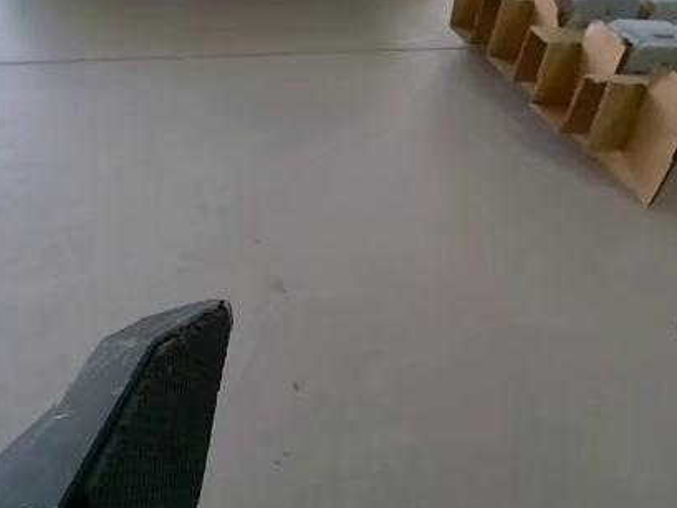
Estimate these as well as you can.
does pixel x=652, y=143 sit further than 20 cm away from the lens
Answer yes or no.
yes
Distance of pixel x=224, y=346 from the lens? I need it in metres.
Roughly 0.100 m from the viewpoint.
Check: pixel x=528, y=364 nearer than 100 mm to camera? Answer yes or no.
no
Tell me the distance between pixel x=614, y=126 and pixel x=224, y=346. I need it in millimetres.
Just about 224 mm.
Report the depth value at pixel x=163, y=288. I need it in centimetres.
The depth is 17.9 cm.
